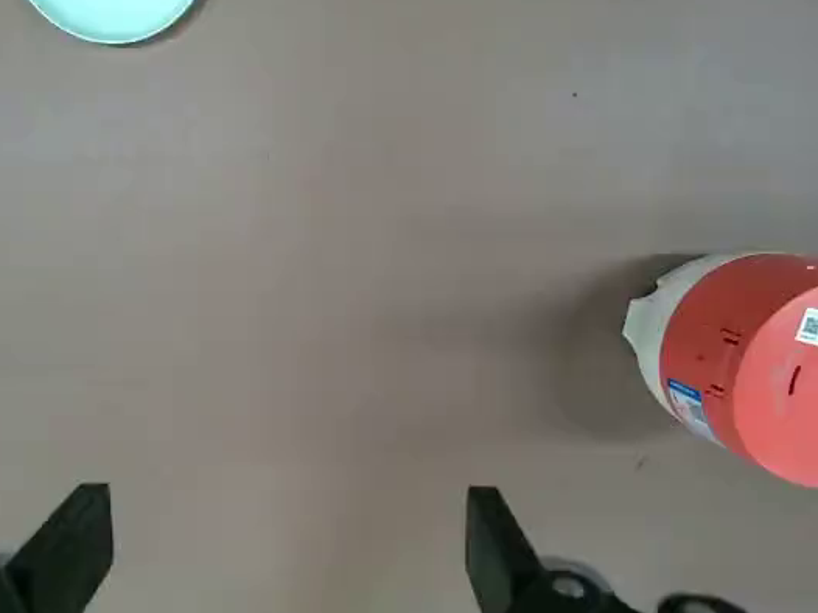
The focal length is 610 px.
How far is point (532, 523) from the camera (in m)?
0.672
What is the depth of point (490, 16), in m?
0.564
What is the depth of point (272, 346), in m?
0.630
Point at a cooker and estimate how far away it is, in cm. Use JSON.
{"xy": [742, 369], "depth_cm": 44.8}
